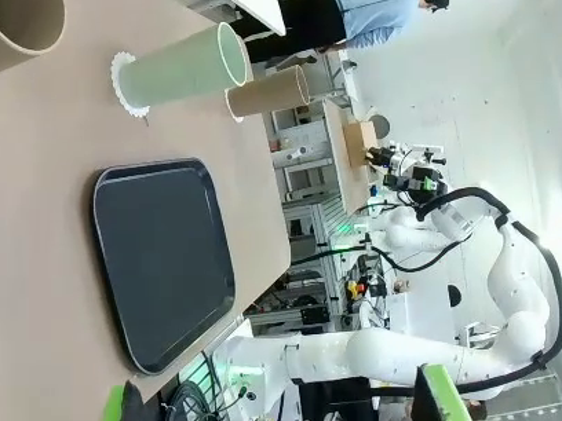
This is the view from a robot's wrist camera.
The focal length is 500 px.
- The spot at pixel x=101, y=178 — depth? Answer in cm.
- About 55 centimetres
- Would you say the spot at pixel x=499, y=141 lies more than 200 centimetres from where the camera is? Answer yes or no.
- Yes
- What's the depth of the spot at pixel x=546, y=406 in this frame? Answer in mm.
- About 3751 millimetres
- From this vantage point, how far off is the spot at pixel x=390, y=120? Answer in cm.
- About 499 centimetres
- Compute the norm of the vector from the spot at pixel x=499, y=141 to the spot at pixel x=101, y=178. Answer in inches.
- About 192 inches
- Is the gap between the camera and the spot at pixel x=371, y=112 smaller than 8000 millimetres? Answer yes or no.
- Yes
